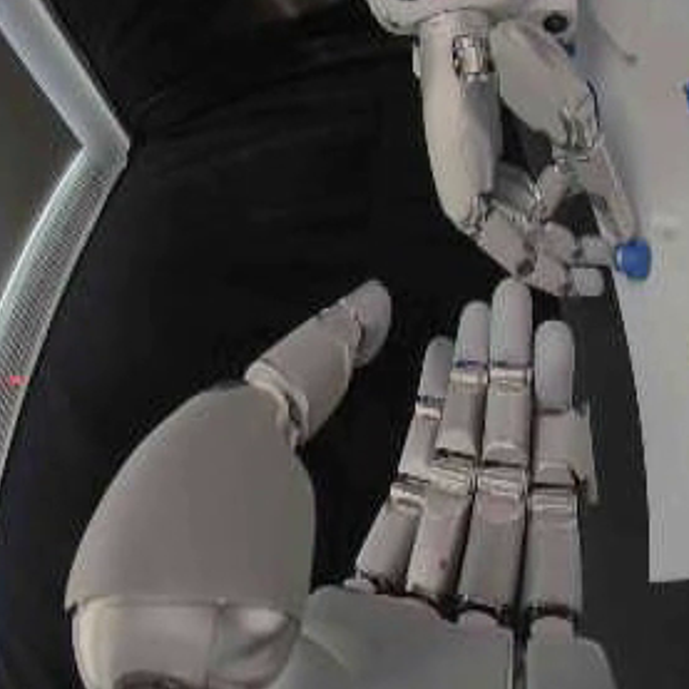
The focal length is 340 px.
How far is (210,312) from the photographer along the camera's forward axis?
0.839 meters

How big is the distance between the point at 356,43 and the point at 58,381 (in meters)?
1.484

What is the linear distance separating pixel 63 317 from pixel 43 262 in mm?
234

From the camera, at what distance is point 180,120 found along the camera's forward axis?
4.732ft

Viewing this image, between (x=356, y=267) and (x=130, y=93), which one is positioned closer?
(x=356, y=267)

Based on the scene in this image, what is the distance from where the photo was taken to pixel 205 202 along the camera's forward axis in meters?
1.069

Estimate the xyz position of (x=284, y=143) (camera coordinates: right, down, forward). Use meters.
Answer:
(-0.199, -0.558, 1.091)

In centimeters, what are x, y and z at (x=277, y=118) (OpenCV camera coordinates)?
(-24.7, -69.5, 118.5)

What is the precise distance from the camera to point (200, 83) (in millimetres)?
1301

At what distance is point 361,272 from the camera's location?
769 mm

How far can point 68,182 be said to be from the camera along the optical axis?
1168 mm

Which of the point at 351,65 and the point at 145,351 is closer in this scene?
the point at 145,351

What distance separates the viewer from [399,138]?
95.2cm

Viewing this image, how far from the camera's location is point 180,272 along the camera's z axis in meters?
0.944

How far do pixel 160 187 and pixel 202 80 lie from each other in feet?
1.493

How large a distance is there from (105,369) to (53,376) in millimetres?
333

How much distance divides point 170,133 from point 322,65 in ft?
2.620

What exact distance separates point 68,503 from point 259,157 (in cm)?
105.8

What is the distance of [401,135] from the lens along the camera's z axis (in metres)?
0.954

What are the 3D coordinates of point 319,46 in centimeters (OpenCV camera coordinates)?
(-9.0, -96.0, 117.9)
